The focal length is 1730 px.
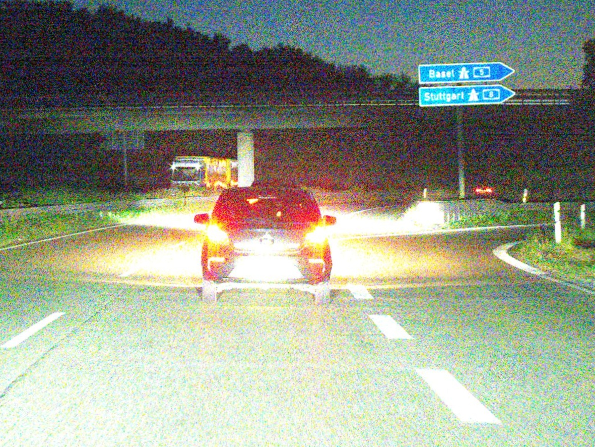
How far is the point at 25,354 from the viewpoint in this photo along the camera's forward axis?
15.0 m

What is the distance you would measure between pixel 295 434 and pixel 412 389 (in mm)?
2655

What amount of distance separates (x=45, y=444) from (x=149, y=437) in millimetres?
667

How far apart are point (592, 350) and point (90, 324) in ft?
17.3

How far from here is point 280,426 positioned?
10.9 metres

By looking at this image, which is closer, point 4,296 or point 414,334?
point 414,334

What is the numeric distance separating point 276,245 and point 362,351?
15.1ft

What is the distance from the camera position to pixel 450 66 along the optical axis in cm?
6797

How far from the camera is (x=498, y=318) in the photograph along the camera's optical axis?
1999cm

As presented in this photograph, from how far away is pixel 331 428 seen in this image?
1093 cm

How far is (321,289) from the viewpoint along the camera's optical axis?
66.5 feet

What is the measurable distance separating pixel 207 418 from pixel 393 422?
120 centimetres

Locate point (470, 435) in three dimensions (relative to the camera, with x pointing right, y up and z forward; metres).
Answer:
(1.07, -1.29, 10.70)

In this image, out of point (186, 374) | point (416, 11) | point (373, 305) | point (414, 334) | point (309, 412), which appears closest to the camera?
point (309, 412)

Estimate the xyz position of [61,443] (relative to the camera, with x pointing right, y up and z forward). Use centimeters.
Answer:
(-139, -129, 1017)

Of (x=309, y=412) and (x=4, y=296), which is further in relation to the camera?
(x=4, y=296)

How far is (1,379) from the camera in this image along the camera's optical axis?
1308 cm

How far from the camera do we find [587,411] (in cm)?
1194

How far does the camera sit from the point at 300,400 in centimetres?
1220

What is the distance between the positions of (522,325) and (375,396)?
6.92m

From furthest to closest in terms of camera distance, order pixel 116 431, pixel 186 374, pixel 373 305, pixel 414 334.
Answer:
1. pixel 373 305
2. pixel 414 334
3. pixel 186 374
4. pixel 116 431

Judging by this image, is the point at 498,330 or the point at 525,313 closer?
the point at 498,330

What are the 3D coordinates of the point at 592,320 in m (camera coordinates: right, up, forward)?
(3.38, -1.10, 19.92)
